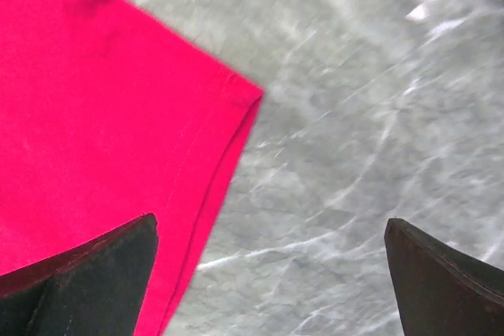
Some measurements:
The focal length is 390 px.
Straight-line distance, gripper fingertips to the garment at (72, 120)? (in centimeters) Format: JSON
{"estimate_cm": 9.9}
